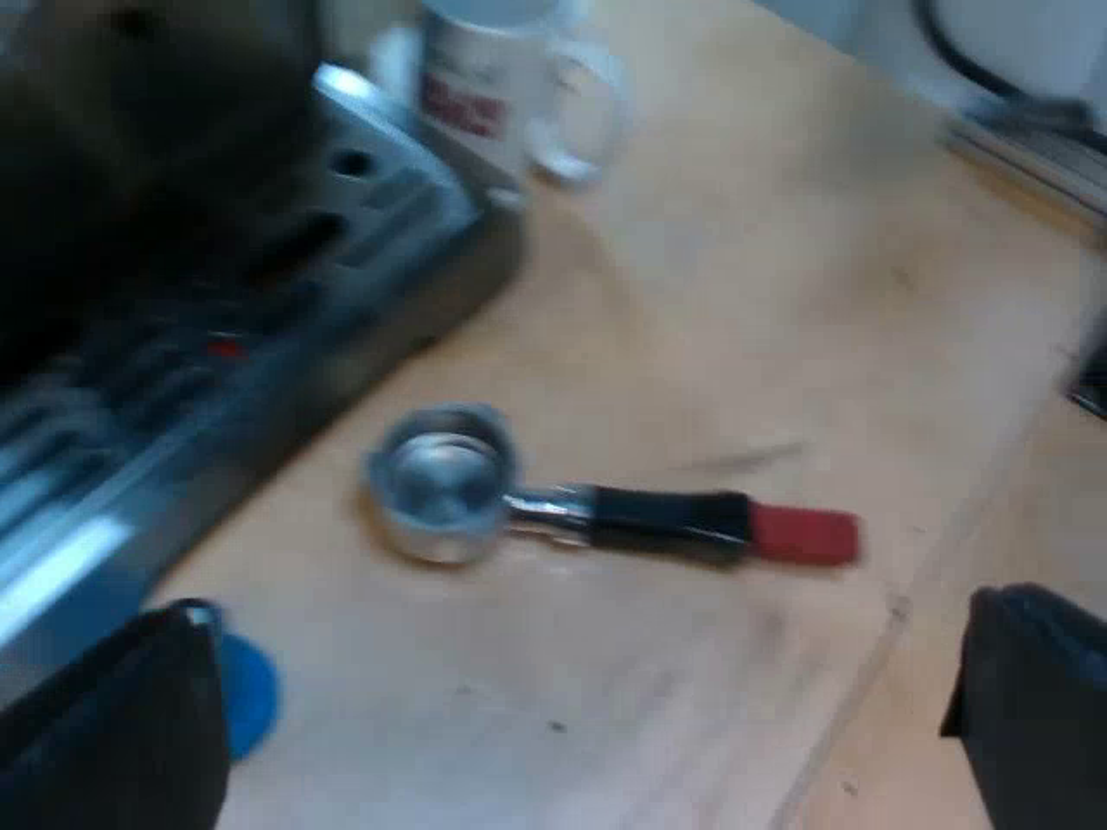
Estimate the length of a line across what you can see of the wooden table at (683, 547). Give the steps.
True size: about 24.3 cm
Endpoints: (427, 353), (862, 682)
Size in the image = sqrt((862 - 427)^2 + (682 - 353)^2) = 545 px
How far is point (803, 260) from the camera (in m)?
0.569
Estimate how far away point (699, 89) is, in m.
0.641
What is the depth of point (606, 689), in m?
0.415
